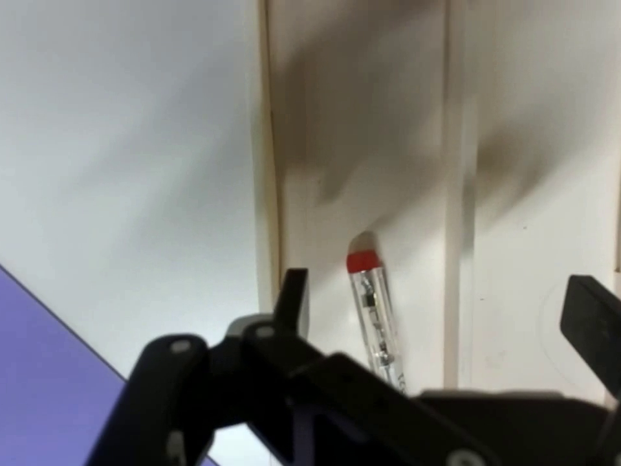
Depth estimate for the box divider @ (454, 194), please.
I'd estimate 22.0 cm.
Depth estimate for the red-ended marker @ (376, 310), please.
I'd estimate 22.9 cm.
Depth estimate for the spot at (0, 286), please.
I'd estimate 22.0 cm.
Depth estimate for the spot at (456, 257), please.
I'd estimate 22.2 cm.
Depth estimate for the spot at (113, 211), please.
I'd estimate 21.7 cm.
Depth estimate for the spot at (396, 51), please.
I'd estimate 21.2 cm.
